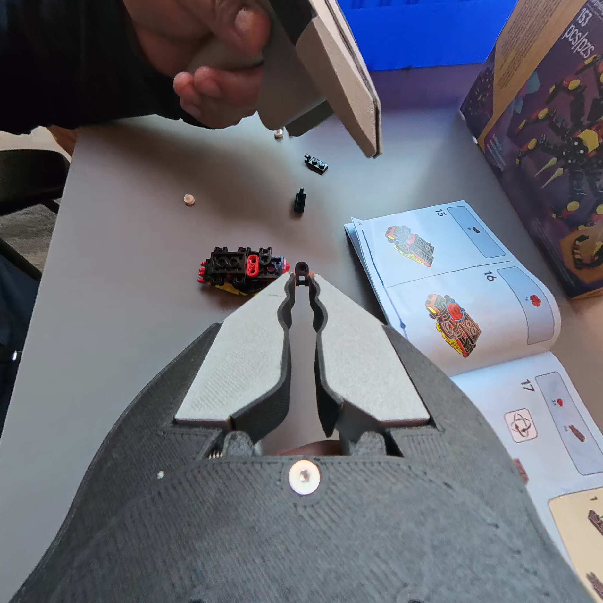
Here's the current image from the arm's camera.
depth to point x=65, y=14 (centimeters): 17.7
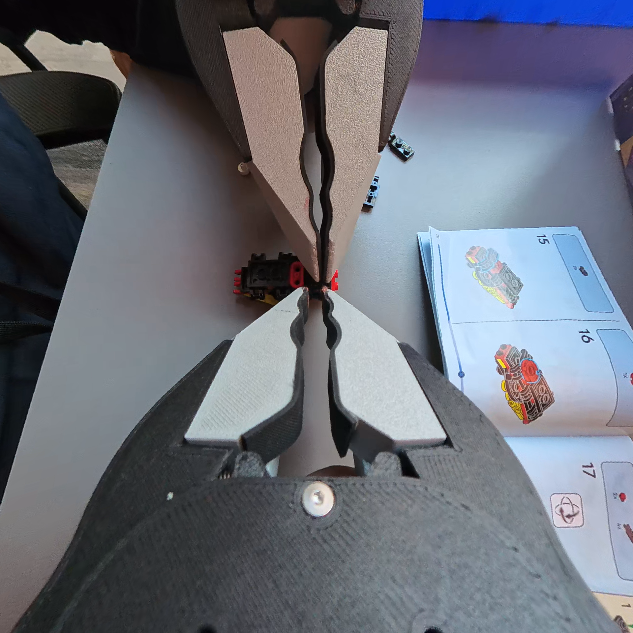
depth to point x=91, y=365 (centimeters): 16.9
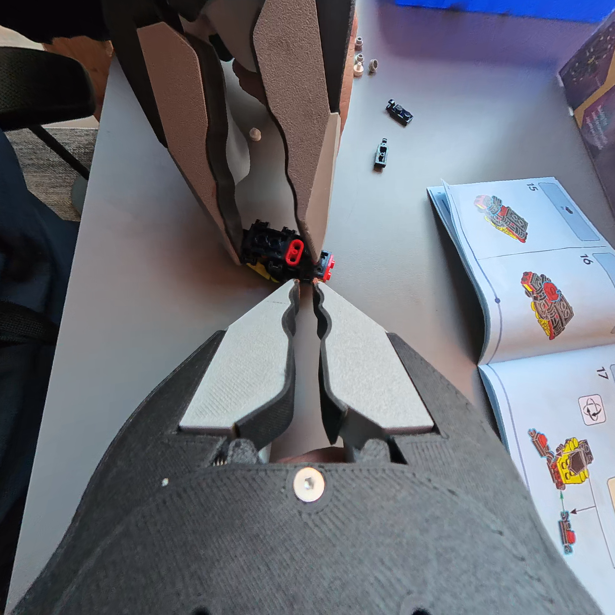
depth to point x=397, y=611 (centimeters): 3.6
